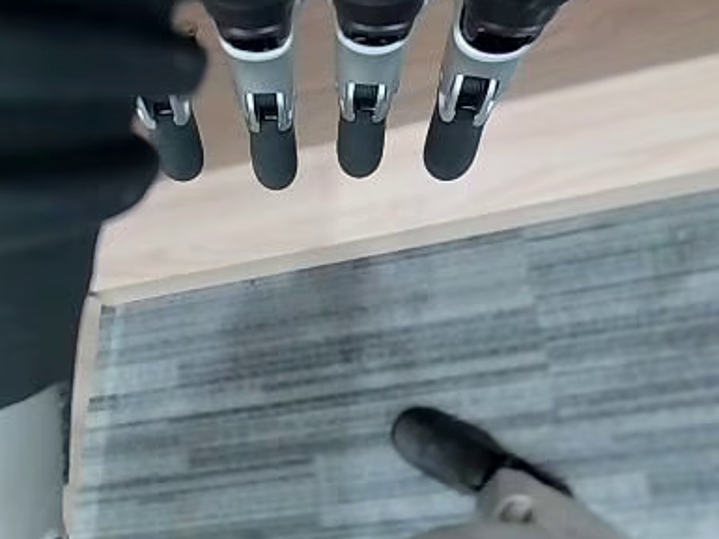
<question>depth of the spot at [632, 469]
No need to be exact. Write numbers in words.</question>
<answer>sixty centimetres</answer>
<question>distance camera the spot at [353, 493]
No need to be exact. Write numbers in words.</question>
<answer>sixty-one centimetres</answer>
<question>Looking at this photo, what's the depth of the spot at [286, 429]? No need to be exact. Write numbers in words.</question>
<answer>sixty-three centimetres</answer>
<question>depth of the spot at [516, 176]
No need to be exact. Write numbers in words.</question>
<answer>sixty centimetres</answer>
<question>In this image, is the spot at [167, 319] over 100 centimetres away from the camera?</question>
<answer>no</answer>
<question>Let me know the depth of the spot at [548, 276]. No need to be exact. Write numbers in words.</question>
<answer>sixty-five centimetres</answer>
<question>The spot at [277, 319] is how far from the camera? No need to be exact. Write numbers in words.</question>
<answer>sixty-six centimetres</answer>
